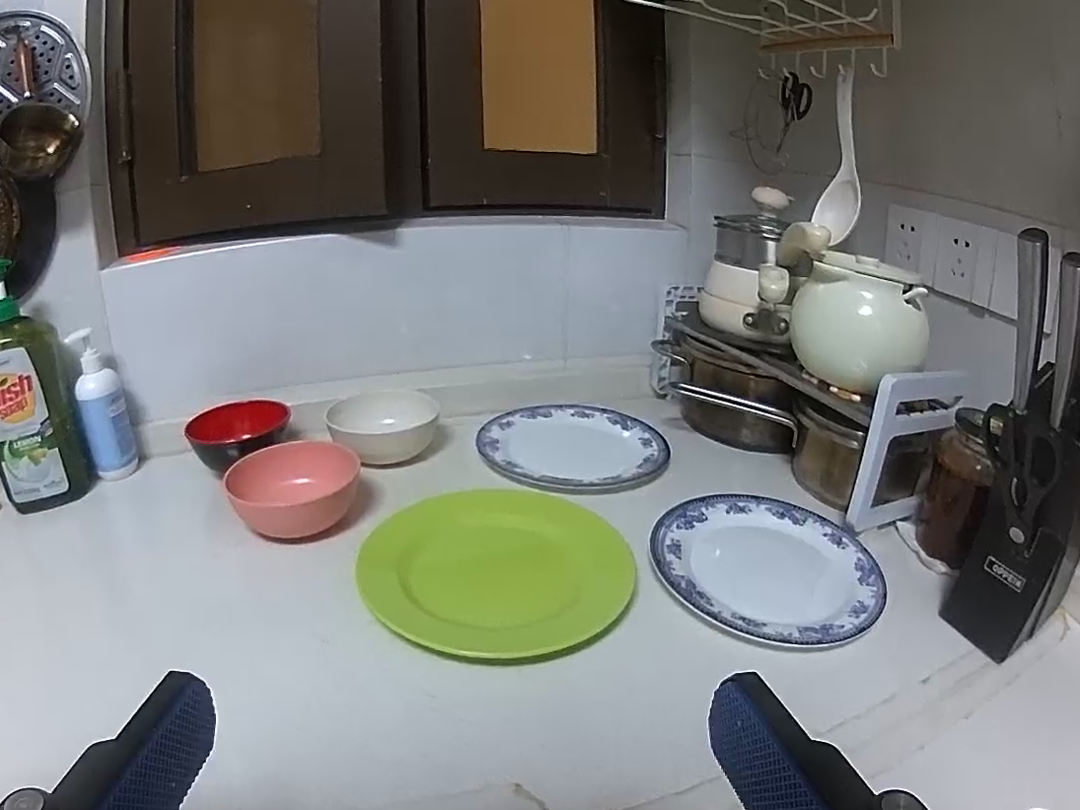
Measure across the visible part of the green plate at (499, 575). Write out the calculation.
True size ≈ 21.5 cm
Opposite edges: (356, 575), (635, 575)
Apparent size = 635 − 356 = 279 px
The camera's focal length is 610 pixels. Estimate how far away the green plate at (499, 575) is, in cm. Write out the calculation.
Distance from the camera = focal length × true size / apparent size = 610 × 21.5 / 279 = 47.0 cm
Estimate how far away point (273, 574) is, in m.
0.493
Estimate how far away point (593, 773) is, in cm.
31.8
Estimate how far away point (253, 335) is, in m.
0.687
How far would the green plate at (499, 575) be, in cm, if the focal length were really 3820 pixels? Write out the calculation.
Distance from the camera = focal length × true size / apparent size = 3820 × 21.5 / 279 = 294.4 cm
